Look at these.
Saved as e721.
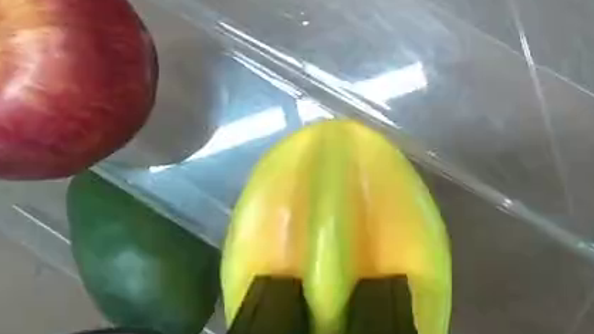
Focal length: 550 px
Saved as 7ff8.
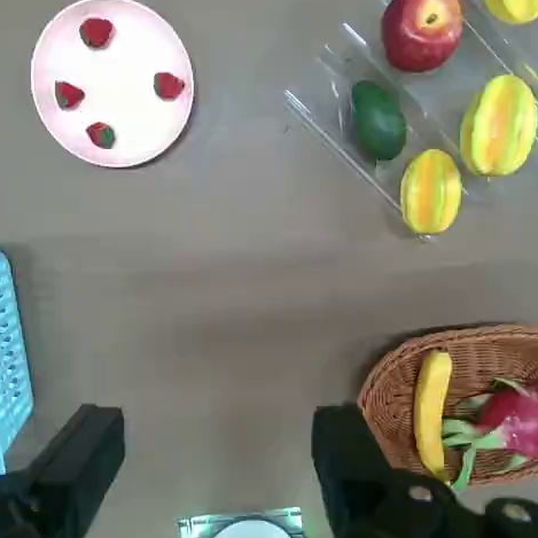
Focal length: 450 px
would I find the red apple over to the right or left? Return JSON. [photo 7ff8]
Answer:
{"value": "right"}
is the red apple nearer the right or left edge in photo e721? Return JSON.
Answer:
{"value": "left"}
